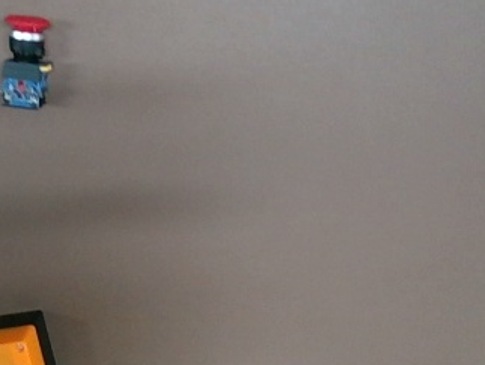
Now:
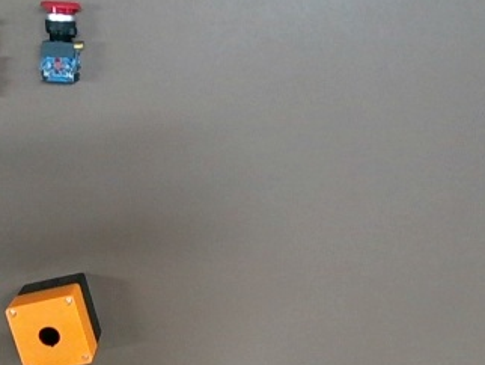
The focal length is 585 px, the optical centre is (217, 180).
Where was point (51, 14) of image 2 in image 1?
[16, 31]
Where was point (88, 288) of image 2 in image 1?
[45, 328]
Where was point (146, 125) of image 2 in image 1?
[118, 158]
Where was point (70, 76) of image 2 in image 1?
[34, 101]
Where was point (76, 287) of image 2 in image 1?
[30, 329]
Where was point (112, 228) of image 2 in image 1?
[74, 265]
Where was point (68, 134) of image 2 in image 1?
[30, 162]
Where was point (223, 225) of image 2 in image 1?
[196, 269]
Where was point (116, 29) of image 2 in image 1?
[89, 50]
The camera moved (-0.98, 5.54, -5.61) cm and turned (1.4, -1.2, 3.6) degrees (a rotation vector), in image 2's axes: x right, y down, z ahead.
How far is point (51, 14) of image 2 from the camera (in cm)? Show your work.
In image 1: (16, 31)
Lens distortion: small
With the camera's turn undone = (16, 31) rotated by (-1.4, 1.2, -3.6) degrees = (22, 59)
Parallax in y = 59 - 14 = 45 px
Pixels from centre = 59 - 180 = -121 px
Depth = (focal length · move down - pixels from centre · move ahead) / parallax = (585 · 5.54 - (-121) · (-5.61)) / 45 = (3240.9 - 678.81) / 45 = 2562.09 / 45 = 56.9 cm
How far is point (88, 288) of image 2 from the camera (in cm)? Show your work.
In image 1: (45, 328)
Lens distortion: small
With the camera's turn undone = (45, 328) rotated by (-1.4, 1.2, -3.6) degrees = (67, 353)
Parallax in y = 353 - 288 = 65 px
Pixels from centre = 353 - 180 = 173 px
Depth = (focal length · move down - pixels from centre · move ahead) / parallax = (585 · 5.54 - 173 · (-5.61)) / 65 = (3240.9 - (-970.53)) / 65 = 4211.43 / 65 = 64.8 cm
